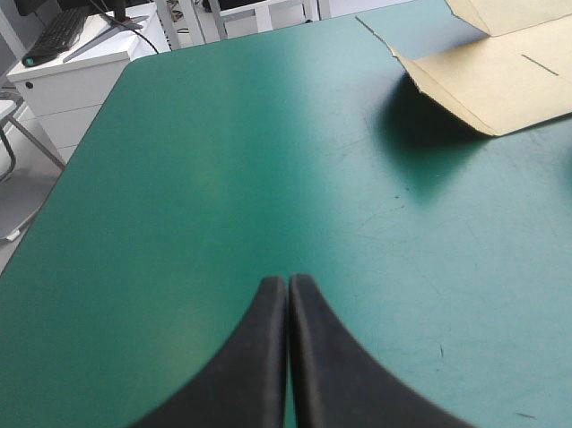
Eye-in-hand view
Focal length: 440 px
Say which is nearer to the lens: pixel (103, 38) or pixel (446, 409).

pixel (446, 409)

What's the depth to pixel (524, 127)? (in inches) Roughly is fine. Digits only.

16

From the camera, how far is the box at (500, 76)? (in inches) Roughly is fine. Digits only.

18

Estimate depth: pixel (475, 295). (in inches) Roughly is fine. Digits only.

11

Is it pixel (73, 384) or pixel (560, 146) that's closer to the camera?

pixel (73, 384)

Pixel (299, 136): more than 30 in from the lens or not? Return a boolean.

False

